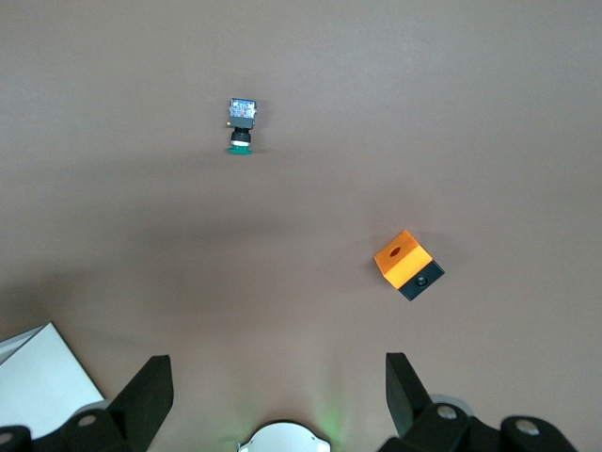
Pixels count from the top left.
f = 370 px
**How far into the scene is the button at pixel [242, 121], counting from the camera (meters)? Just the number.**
0.528

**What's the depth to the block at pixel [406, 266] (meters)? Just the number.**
0.547

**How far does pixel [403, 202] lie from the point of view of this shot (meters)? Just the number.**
0.596

